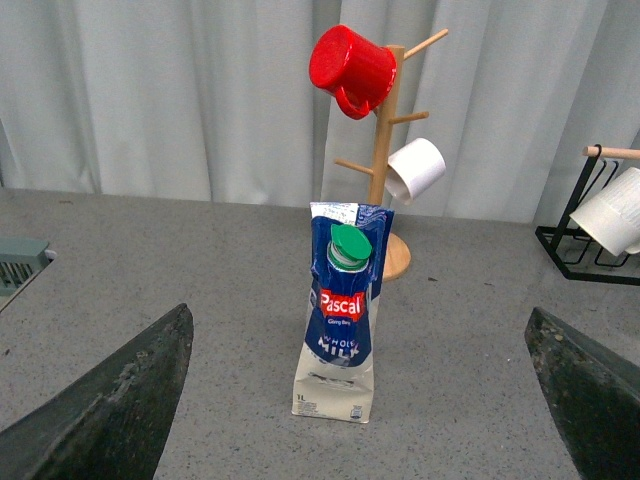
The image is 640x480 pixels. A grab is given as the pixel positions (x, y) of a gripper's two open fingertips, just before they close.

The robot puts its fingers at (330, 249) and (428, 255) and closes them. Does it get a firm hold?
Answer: No

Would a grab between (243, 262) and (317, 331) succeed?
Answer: No

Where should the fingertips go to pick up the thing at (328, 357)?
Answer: [[295, 262], [399, 271]]

